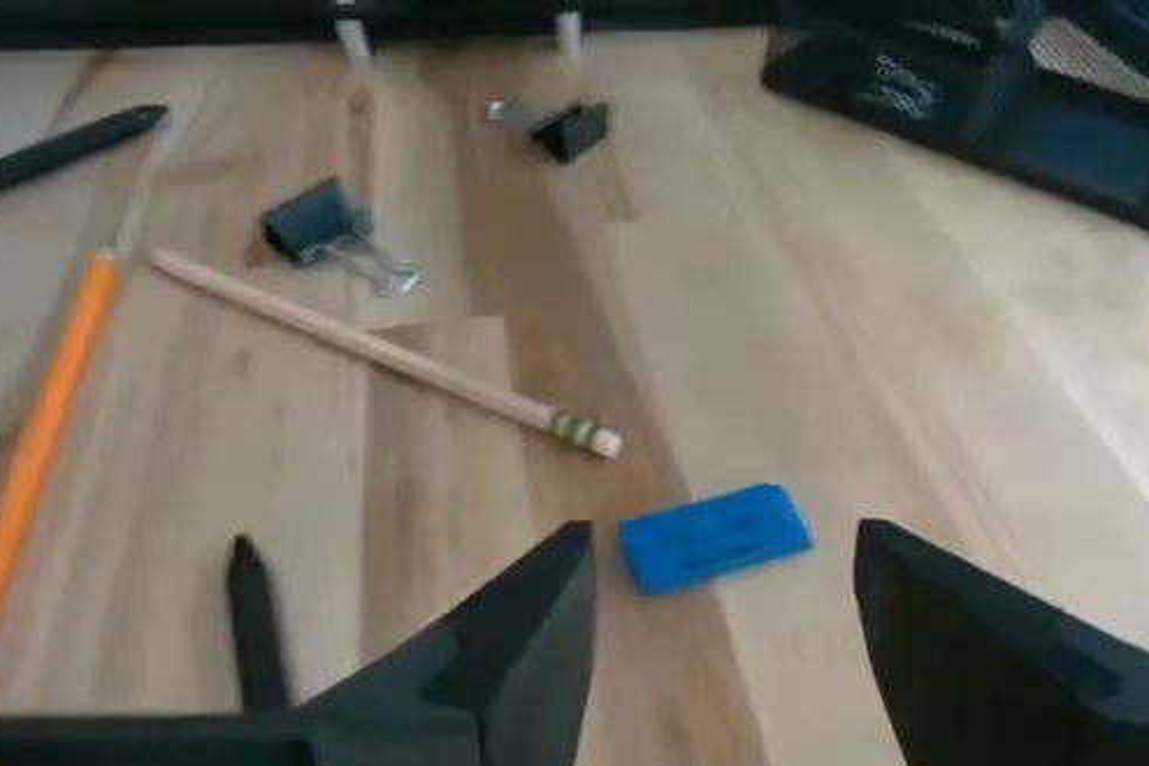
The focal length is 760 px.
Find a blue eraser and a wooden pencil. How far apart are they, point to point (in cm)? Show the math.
Blue eraser: pixel (695, 542), depth ≈ 19.4 cm
Wooden pencil: pixel (567, 425), depth ≈ 21.6 cm
Offset across the image ≈ 4.6 cm
Depth offset = 21.6 - 19.4 = 2.2 cm
Straight-line distance = √(offset across the image² + depth offset²) = √(4.6² + 2.2²) = 5.1 cm
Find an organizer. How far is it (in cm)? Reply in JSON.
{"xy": [1103, 100], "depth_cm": 36.5}
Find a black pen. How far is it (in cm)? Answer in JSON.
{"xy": [124, 126], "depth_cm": 30.3}
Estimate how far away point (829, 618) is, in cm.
18.9
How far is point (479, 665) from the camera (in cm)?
6.5
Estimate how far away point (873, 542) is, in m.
0.098
